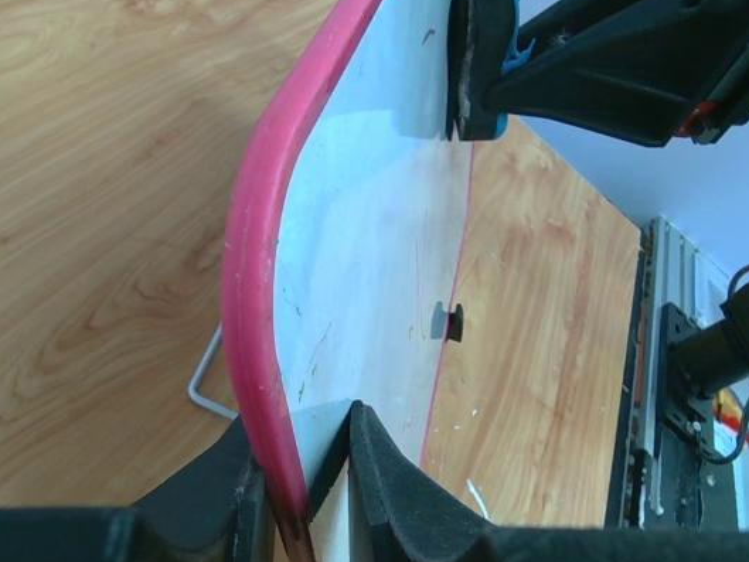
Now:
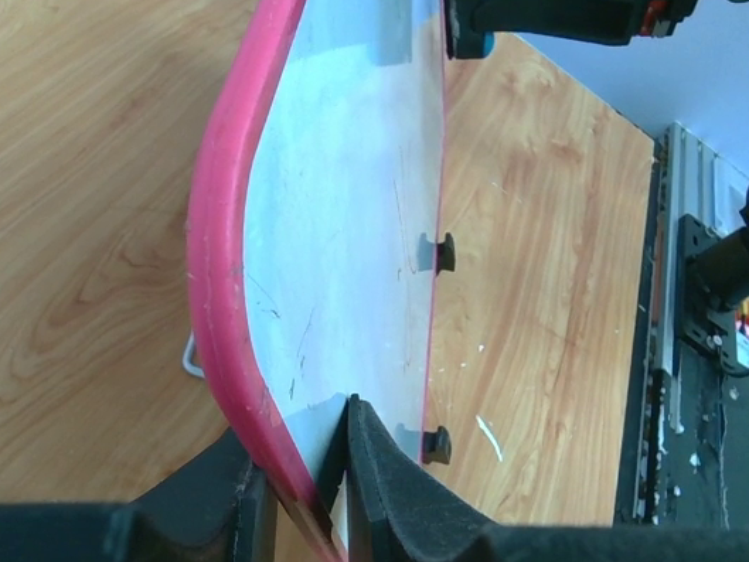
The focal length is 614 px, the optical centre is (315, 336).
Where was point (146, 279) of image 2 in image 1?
[156, 312]
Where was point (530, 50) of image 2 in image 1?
[531, 134]
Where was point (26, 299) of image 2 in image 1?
[36, 319]
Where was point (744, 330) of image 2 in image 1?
[720, 419]
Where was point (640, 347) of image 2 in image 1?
[623, 426]
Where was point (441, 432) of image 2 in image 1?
hidden
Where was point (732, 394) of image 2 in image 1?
[709, 480]
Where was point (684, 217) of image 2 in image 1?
[667, 305]
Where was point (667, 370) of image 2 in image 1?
[648, 451]
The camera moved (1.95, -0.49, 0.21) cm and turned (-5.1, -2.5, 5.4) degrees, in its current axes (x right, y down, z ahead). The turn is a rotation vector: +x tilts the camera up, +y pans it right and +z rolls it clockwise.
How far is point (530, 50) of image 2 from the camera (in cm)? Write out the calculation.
Match in image 1: (531, 134)
Lens distortion: small
Corrected for the turn = (531, 134) rotated by (5.1, 2.5, -5.4) degrees = (546, 45)
Shift in x = 546 − 530 = 16 px
Pixels from centre = 546 − 315 = 231 px
Depth = (focal length × move right − pixels from centre × move ahead) ÷ shift = (614 × 1.95 − 231 × 0.21) ÷ 16 = (1197.3 − 48.51) ÷ 16 = 1148.79 ÷ 16 = 71.8 cm
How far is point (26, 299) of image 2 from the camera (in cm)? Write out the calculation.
Match in image 1: (36, 319)
Lens distortion: small
Corrected for the turn = (36, 319) rotated by (5.1, 2.5, -5.4) degrees = (64, 290)
Shift in x = 64 − 26 = 38 px
Pixels from centre = 64 − 315 = -251 px
Depth = (focal length × move right − pixels from centre × move ahead) ÷ shift = (614 × 1.95 − (-251) × 0.21) ÷ 38 = (1197.3 − (-52.71)) ÷ 38 = 1250.01 ÷ 38 = 32.9 cm
